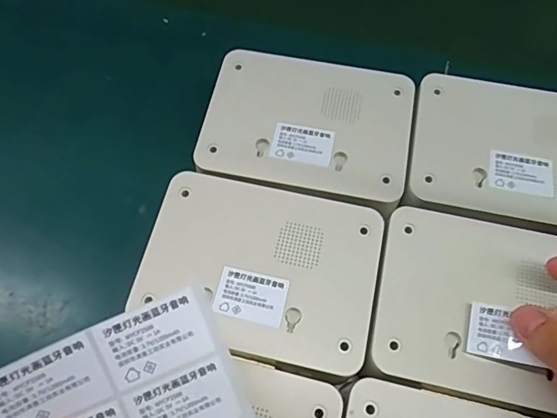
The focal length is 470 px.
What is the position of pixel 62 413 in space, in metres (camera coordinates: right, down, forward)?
(-0.083, 0.079, 0.179)

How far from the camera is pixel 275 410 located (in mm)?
248

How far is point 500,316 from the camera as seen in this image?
25.6cm

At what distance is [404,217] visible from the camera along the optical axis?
29.2cm

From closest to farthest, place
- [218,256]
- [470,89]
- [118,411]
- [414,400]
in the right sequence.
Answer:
[118,411] → [414,400] → [218,256] → [470,89]

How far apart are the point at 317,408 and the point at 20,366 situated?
0.489ft

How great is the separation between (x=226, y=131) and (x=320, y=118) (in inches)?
2.59

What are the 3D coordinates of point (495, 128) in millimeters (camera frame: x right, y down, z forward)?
(148, -55, 317)

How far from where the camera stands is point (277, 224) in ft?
0.953

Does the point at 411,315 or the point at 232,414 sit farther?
the point at 411,315

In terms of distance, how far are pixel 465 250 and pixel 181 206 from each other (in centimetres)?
17.8

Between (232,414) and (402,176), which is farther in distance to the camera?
(402,176)

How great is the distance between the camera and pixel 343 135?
1.033ft

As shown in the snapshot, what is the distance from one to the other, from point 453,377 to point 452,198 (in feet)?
0.357

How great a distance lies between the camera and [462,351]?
25.9 centimetres

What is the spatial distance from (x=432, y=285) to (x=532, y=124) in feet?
0.454

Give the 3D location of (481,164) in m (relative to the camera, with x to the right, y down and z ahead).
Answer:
(0.134, -0.029, 0.306)

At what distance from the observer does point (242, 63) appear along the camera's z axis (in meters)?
0.339

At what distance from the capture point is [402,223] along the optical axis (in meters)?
0.291

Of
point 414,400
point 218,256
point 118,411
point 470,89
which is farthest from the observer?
point 470,89

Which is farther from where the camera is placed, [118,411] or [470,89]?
[470,89]

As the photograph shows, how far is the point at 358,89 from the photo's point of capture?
329mm

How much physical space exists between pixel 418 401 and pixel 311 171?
14.9 cm
